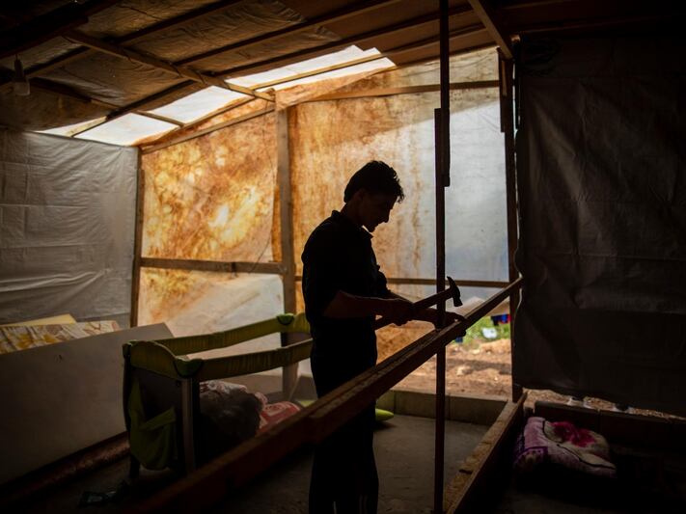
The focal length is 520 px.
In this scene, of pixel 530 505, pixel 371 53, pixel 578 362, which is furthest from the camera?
pixel 371 53

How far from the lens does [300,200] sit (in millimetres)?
5566

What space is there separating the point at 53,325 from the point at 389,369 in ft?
17.9

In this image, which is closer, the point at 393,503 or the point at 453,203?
the point at 393,503

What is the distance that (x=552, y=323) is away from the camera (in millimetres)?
3925

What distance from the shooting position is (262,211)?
19.1 ft

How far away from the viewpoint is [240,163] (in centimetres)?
596

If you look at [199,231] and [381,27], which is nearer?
[381,27]

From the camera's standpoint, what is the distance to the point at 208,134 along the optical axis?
20.2ft

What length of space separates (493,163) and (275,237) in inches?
95.9

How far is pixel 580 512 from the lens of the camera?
3146mm

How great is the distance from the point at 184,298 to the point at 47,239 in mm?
1740

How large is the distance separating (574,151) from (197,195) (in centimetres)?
428

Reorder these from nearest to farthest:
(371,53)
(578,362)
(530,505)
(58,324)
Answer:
1. (530,505)
2. (578,362)
3. (371,53)
4. (58,324)

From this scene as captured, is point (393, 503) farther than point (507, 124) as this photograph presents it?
No

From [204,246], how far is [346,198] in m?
4.21

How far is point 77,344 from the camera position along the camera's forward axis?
449 cm

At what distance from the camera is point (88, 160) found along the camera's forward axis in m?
6.48

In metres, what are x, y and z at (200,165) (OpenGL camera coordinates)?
(-1.73, 1.11, -6.27)

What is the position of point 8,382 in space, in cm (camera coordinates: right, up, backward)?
(-258, -97, -396)

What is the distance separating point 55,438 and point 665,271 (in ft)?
15.2

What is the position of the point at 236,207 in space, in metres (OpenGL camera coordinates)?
(-1.23, 0.57, -6.02)

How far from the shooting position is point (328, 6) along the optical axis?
11.0 feet
